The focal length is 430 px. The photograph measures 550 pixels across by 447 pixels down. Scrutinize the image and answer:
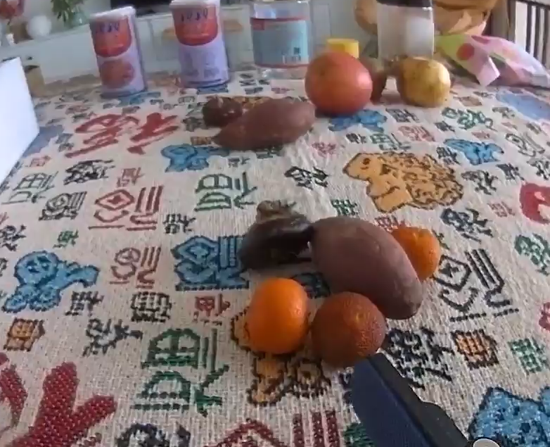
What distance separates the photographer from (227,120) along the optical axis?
1.392ft

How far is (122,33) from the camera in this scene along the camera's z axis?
501 millimetres

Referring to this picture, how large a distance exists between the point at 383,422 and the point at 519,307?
0.528ft

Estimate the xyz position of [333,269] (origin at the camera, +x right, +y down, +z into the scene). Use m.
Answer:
(0.029, 0.022, 0.210)

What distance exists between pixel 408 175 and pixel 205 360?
22.1 centimetres

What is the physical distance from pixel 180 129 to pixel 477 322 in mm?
333

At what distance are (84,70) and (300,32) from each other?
262.9 cm

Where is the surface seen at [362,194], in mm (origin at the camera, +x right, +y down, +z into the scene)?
(64, -20, 308)

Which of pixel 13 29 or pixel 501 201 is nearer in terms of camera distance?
pixel 501 201

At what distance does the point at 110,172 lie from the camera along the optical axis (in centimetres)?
35.1

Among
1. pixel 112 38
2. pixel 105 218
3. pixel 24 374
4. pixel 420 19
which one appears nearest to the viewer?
pixel 24 374

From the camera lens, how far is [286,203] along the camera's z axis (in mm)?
299

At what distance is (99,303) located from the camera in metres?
0.218

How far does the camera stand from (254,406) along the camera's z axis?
0.554ft

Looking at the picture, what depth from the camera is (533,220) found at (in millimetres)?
279

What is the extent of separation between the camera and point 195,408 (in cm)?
16.7

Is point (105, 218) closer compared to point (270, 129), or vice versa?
point (105, 218)

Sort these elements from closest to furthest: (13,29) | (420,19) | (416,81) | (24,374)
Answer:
(24,374) → (416,81) → (420,19) → (13,29)

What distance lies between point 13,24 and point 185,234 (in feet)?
10.625

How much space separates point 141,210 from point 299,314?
0.166 metres

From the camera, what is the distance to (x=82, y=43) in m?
2.573

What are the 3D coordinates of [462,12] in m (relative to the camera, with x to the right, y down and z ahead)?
(1.002, -1.026, 1.863)

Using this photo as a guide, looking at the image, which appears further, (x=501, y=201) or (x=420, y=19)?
(x=420, y=19)
